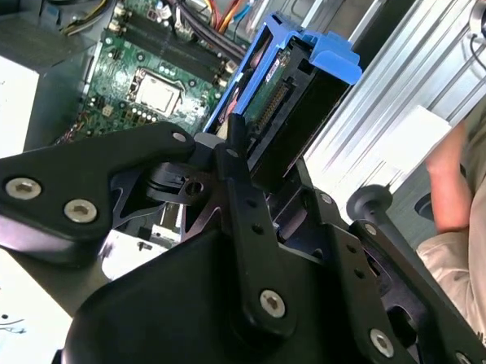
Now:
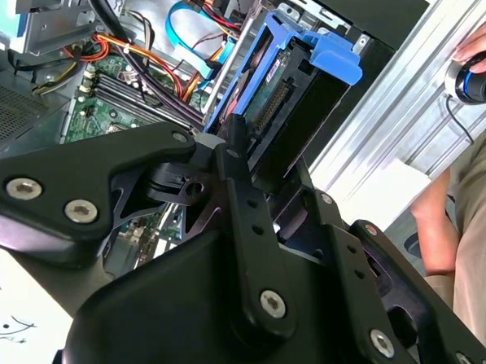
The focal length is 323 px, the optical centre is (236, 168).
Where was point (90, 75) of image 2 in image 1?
[121, 11]
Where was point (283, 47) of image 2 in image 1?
moved
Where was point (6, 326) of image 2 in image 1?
[4, 316]
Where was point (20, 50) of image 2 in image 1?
out of view
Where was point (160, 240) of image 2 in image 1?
hidden
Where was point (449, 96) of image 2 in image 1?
[474, 36]
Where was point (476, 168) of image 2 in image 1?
out of view
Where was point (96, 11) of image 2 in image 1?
out of view
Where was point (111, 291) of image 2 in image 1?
on the gripper
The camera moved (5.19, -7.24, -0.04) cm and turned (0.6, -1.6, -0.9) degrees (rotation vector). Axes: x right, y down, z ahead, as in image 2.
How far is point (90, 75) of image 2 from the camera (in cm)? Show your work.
In image 1: (121, 11)
Lens distortion: small
Corrected for the turn = (121, 11) rotated by (-0.6, 1.6, 0.9) degrees = (134, 15)
Disparity in y = 15 - 75 = -60 px
Pixels from centre = 15 - 168 = -153 px
Depth = (focal length * move down - pixels from centre * move ahead) / disparity = (323 * (-7.24) - (-153) * (-0.04)) / (-60) = (-2338.52 - 6.12) / (-60) = -2344.64 / (-60) = 39.1 cm
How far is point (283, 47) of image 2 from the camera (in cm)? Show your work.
In image 1: it moved, so can't triangulate
Depth: about 13.4 cm
